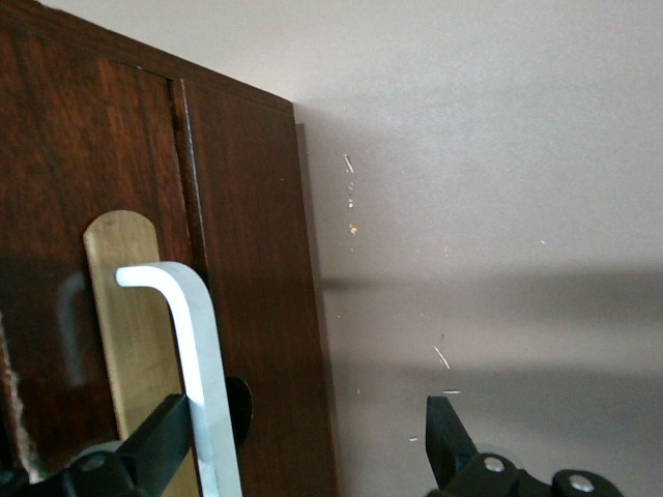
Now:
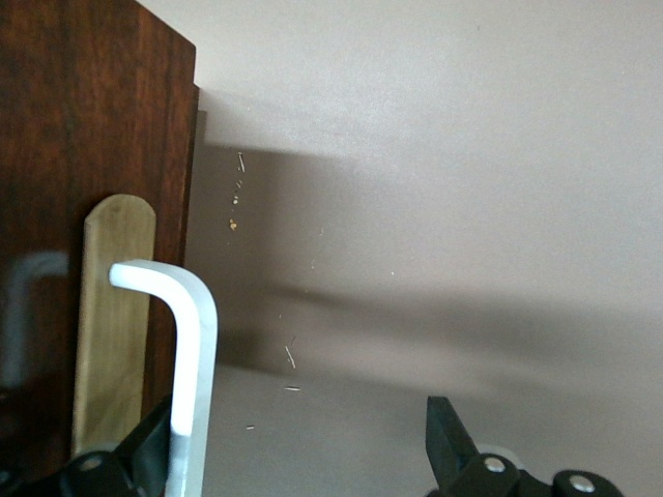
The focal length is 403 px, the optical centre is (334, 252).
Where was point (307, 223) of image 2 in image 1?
[430, 208]
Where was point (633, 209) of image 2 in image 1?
out of view
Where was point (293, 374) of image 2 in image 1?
[449, 375]
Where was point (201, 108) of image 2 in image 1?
[295, 122]
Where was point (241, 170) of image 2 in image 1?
[350, 171]
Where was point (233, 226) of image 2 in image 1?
[353, 230]
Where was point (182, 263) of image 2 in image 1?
[312, 278]
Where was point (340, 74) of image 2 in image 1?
[432, 40]
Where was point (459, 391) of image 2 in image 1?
out of view
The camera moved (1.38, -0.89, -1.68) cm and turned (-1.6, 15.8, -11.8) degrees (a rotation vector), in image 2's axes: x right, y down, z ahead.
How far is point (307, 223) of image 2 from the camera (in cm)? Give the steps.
Same point in image 1: (430, 208)
Lens distortion: small
Without the rotation = (430, 208) rotated by (1.6, -15.8, 11.8) degrees = (326, 207)
Parallax in x = 326 − 307 = 19 px
Pixels from centre = 326 − 334 = -8 px
Depth = (focal length × move right − pixels from centre × move ahead) / parallax = (403 × 1.38 − (-8) × (-1.68)) / 19 = (556.14 − 13.44) / 19 = 542.7 / 19 = 28.6 cm
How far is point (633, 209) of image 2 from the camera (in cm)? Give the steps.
Same point in image 1: out of view, so can't triangulate
Depth ≈ 24.0 cm
